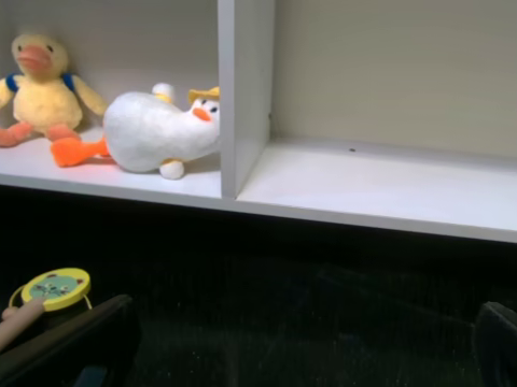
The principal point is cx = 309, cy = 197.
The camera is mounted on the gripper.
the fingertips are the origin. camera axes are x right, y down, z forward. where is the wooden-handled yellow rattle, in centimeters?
(-22.3, 5.0, 19.6)

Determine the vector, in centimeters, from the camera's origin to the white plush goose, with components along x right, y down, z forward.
(-13.5, -6.0, 30.7)

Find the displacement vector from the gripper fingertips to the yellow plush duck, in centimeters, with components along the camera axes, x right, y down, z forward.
(-29.5, -15.7, 28.1)

